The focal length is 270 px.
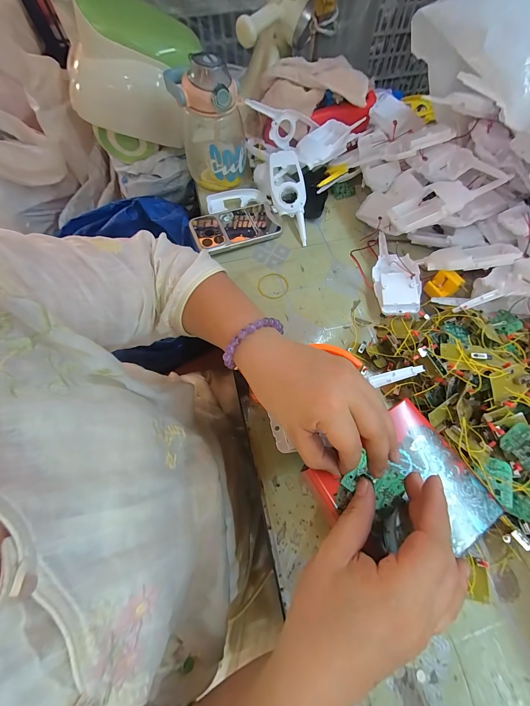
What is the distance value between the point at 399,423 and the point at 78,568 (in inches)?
10.04

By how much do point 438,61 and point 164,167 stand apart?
1.800 feet

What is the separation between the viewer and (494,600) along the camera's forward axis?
26.6 cm

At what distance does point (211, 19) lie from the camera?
63.5cm

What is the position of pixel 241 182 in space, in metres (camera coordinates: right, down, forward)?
(-0.042, -0.341, 0.513)

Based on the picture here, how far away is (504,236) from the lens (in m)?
0.37

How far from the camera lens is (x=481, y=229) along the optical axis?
0.39 meters

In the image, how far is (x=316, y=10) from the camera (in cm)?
38.8

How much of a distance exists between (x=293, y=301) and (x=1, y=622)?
38.1 centimetres

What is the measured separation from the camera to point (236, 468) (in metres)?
0.39

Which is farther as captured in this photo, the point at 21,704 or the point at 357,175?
the point at 357,175

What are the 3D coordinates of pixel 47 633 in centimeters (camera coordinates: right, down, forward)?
(-11.7, 15.2, 16.7)

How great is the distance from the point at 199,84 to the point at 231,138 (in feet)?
0.69

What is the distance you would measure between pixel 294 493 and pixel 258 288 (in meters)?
0.28

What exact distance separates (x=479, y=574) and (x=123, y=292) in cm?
43.2

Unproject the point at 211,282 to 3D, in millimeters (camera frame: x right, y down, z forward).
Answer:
(-53, -75, 277)

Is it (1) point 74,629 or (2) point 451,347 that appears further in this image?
(2) point 451,347

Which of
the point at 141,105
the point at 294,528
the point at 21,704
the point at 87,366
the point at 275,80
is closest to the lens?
the point at 21,704

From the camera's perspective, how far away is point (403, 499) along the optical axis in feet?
0.70

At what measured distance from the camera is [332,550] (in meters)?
0.18

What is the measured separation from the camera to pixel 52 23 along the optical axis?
1.01 m

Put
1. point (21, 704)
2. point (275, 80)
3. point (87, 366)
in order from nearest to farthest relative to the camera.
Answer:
point (21, 704)
point (87, 366)
point (275, 80)
